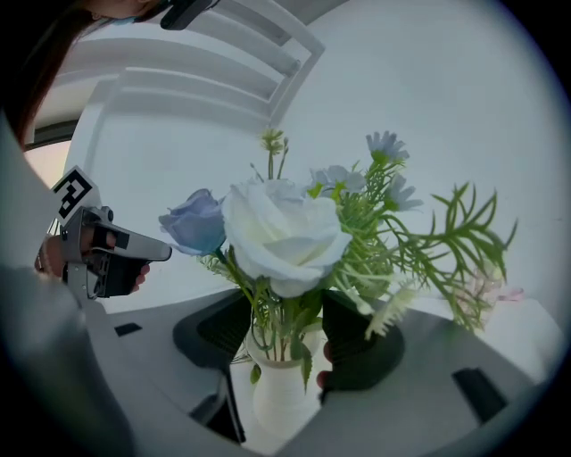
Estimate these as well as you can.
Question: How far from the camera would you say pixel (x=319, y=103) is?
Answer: 514 millimetres.

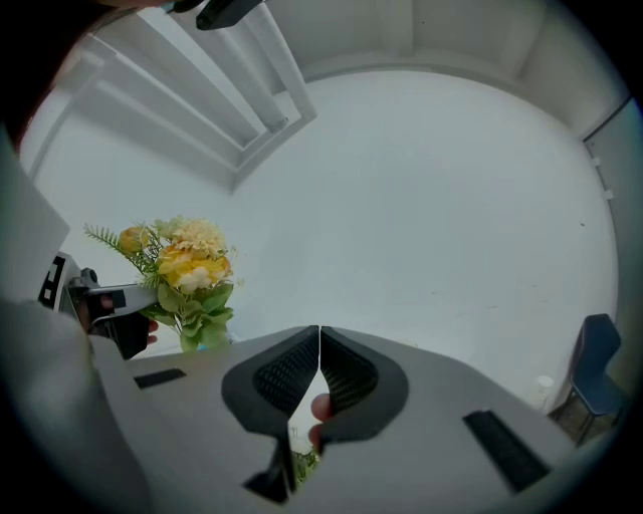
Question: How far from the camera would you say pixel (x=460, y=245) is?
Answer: 454 millimetres.

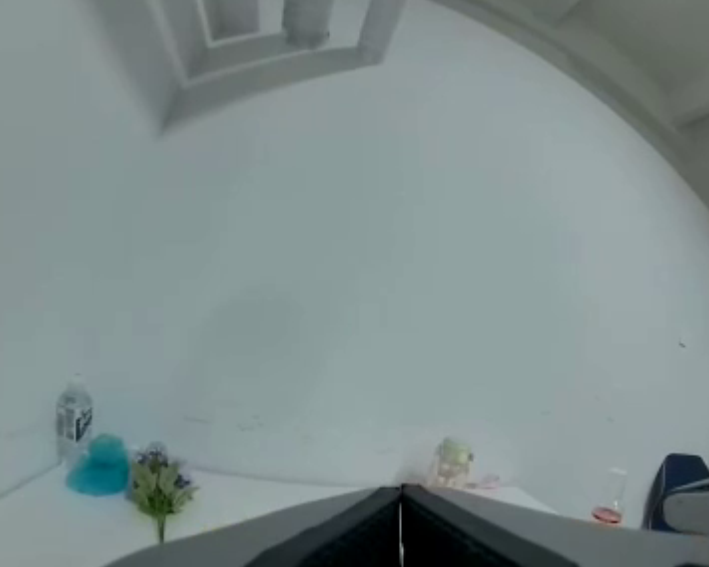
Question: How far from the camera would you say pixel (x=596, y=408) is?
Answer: 840 millimetres.

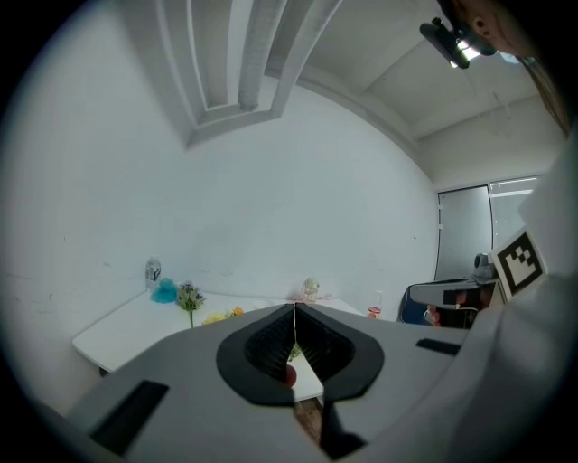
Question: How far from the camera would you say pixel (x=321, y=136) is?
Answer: 927 millimetres.

